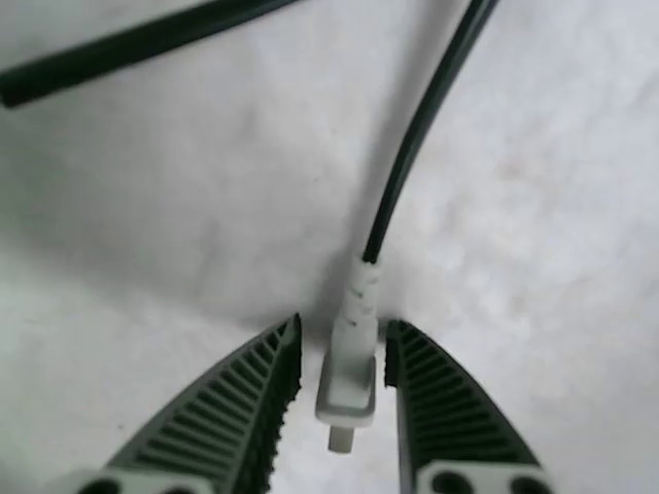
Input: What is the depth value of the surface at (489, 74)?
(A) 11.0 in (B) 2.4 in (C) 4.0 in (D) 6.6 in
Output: C
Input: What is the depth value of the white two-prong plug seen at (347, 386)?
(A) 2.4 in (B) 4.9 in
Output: B
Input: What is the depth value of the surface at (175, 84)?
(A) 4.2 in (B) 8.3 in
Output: A
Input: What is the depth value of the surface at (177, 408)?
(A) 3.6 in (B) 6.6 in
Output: A
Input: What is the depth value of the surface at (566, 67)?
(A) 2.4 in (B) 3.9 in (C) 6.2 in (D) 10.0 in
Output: B
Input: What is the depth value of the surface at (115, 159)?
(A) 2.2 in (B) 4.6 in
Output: B
